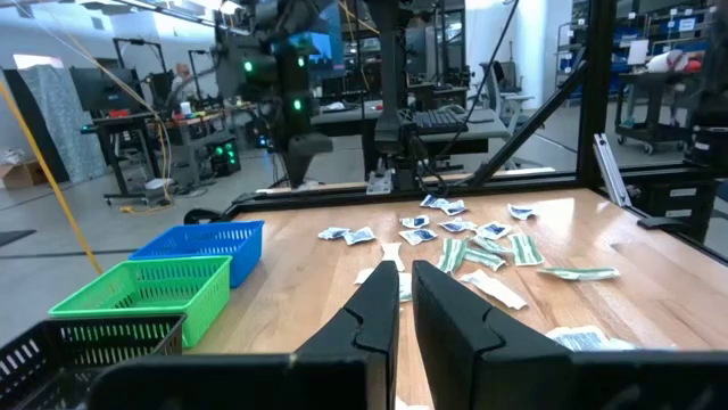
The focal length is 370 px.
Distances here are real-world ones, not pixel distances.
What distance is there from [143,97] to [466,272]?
13.218 feet

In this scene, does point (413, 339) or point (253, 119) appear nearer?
point (413, 339)

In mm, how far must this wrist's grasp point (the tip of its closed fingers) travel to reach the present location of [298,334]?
310

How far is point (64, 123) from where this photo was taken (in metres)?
3.697

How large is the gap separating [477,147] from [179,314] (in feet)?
3.074

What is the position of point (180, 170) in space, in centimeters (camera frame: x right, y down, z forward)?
(-185.0, -38.2, 362.8)

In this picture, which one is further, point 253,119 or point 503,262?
point 253,119

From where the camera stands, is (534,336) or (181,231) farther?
(181,231)

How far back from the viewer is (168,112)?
346.9cm

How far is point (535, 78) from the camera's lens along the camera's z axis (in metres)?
3.787

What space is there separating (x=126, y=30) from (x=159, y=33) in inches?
12.10

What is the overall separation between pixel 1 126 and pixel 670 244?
600.1cm

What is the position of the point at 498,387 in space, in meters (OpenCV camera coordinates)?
(0.018, 0.024, 0.050)

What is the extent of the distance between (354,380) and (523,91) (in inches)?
171.65

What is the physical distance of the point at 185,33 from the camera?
13.273ft

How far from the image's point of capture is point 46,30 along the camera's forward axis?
3600 mm

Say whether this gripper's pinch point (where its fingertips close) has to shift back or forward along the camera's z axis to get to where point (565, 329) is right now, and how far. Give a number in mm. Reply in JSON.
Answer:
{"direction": "forward", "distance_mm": 235}

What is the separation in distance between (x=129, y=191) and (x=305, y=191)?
344.1cm

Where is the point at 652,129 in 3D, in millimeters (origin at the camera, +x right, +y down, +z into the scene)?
(2468, -689, 3152)

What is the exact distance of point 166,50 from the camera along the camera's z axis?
3988mm

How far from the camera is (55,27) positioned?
143.48 inches

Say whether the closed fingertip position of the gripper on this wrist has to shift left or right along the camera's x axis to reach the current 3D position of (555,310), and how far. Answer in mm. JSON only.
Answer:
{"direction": "right", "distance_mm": 185}

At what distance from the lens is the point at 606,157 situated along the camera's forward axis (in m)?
0.670

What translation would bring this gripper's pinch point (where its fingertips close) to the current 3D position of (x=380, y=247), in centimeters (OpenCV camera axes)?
(1.0, 4.0, 45.4)

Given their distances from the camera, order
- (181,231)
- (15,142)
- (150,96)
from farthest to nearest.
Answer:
1. (15,142)
2. (150,96)
3. (181,231)

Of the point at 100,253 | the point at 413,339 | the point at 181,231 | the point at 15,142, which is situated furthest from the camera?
the point at 15,142

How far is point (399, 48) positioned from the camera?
26.66 inches
